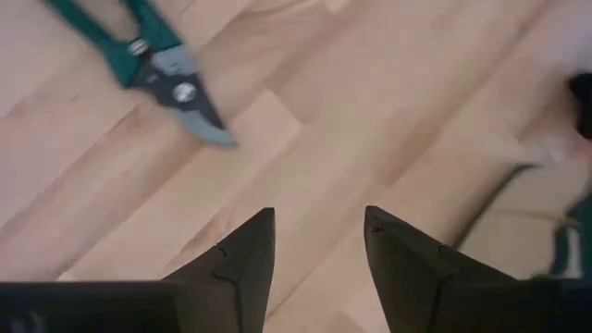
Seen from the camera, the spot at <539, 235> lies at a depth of 21.5cm.
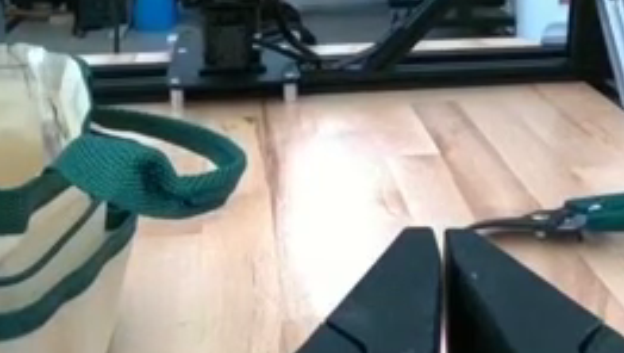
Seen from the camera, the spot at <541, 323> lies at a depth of 7.4cm.
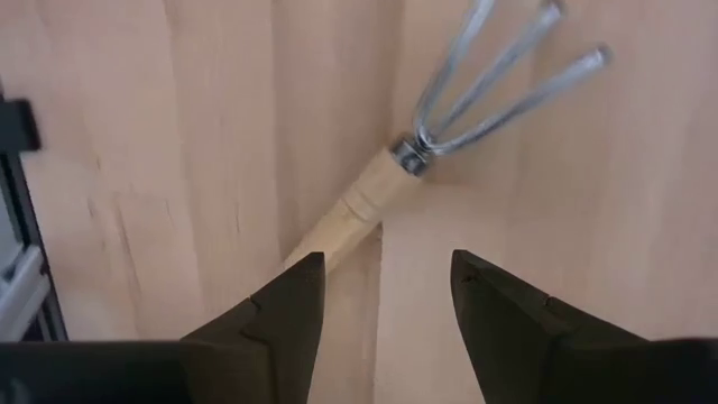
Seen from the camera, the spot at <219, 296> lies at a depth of 17.7cm.
